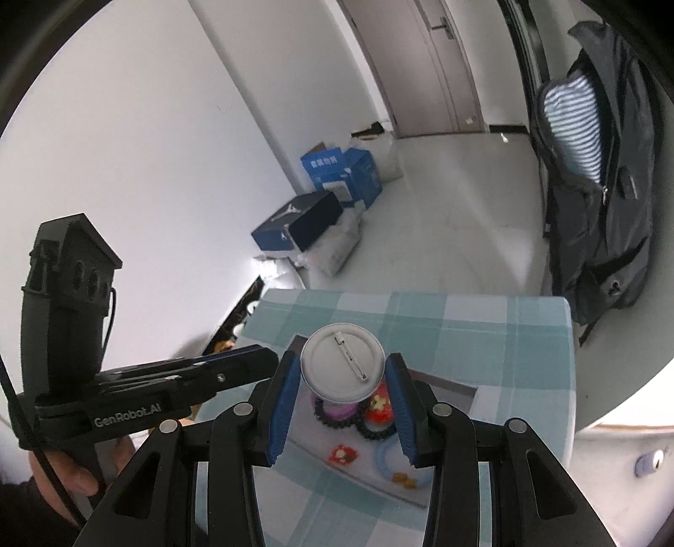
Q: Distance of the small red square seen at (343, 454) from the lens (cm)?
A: 20.1 cm
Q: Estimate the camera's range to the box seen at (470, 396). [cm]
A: 16.7 cm
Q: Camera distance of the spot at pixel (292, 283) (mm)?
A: 1075 mm
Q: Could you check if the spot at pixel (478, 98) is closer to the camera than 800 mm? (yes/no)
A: No
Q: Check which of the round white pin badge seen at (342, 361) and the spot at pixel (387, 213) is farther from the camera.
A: The spot at pixel (387, 213)
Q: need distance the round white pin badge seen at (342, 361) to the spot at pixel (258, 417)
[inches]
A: 2.2 in
